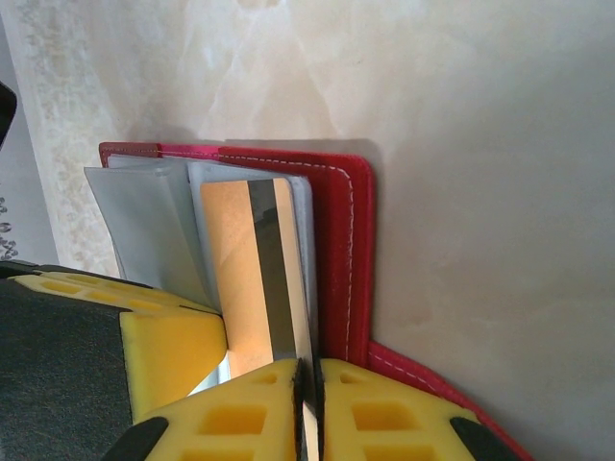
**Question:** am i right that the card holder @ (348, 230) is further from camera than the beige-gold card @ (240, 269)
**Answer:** no

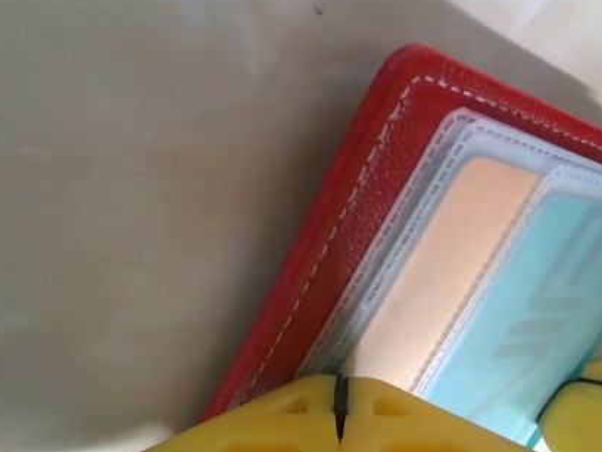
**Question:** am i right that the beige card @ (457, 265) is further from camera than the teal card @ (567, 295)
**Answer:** no

